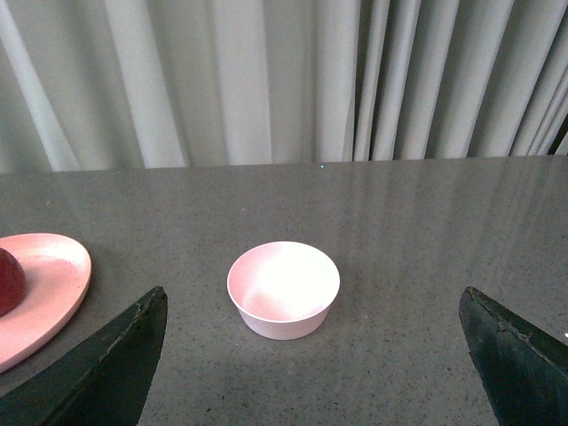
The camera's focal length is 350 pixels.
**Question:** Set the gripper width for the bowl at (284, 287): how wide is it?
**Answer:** 4.7 in

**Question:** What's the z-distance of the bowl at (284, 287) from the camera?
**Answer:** Looks like 17.2 in.

